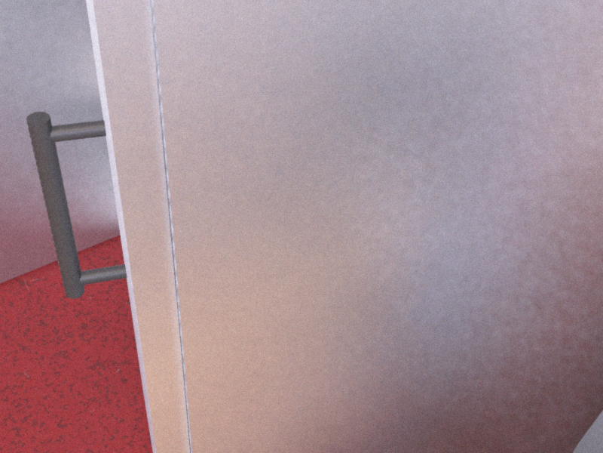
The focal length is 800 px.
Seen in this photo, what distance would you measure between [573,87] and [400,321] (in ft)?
0.365

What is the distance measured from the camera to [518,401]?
0.380 meters

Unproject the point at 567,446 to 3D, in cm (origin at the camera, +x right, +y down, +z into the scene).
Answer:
(14.3, 11.8, 42.7)

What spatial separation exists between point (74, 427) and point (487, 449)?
29.6cm

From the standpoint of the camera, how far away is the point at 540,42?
0.240 meters

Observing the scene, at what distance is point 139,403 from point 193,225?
35.6cm

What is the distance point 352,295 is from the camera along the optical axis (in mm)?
295

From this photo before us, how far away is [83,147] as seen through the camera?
622 millimetres

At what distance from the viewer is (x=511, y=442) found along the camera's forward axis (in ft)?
1.331

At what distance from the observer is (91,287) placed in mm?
655

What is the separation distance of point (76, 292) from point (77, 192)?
8.34 inches

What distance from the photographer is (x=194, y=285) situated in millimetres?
269

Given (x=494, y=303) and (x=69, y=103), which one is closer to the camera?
(x=494, y=303)

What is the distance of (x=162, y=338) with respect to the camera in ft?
0.943

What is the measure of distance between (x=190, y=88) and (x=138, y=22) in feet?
0.075

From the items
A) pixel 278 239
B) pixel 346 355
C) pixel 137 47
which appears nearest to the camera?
pixel 137 47

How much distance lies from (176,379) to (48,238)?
1.268ft

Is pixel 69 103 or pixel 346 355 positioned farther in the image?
pixel 69 103

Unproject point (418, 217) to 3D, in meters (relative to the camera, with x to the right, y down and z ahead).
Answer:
(0.041, -0.003, 0.277)

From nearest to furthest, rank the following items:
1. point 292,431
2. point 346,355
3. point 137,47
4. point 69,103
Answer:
point 137,47, point 346,355, point 292,431, point 69,103

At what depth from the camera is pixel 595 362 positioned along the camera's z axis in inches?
14.77

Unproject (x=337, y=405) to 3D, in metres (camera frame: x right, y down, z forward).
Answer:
(0.015, 0.077, 0.340)
